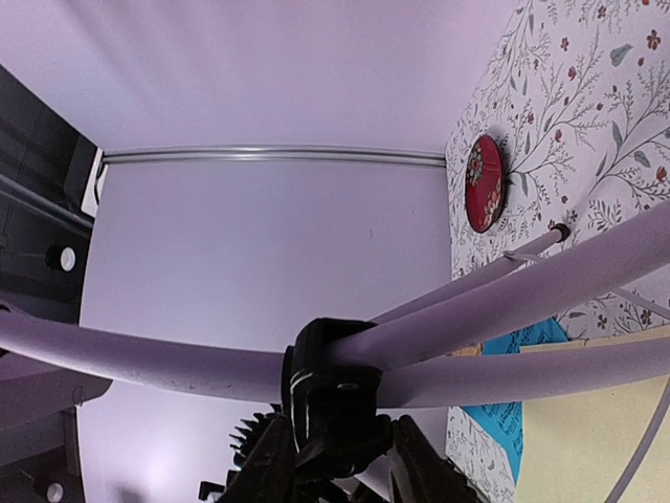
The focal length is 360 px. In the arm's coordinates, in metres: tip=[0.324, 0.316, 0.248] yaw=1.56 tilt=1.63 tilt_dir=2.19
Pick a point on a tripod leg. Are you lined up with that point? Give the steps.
Tripod leg: at (445, 381)
Where the gripper would land if lowered vertically: (341, 432)
Offset right in the picture ≈ 0.018 m
Offset up in the picture ≈ 0.016 m
Picture right, in the arm's axes = (cos(yaw), sin(yaw)) = (cos(1.56), sin(1.56)) = (0.011, 1.000)
Picture up, in the arm's axes = (-sin(yaw), cos(yaw)) = (-1.000, 0.011)
Move = offset right * picture right + offset up * picture up = 0.018 * (0.011, 1.000) + 0.016 * (-1.000, 0.011) = (-0.016, 0.018) m
Goal = tip + move = (0.324, 0.316) + (-0.016, 0.018) = (0.308, 0.334) m
Distance to move = sqrt((-0.016)^2 + 0.018^2) = 0.024 m
Lined up (within 0.02 m)? 0.024 >= 0.02, so no
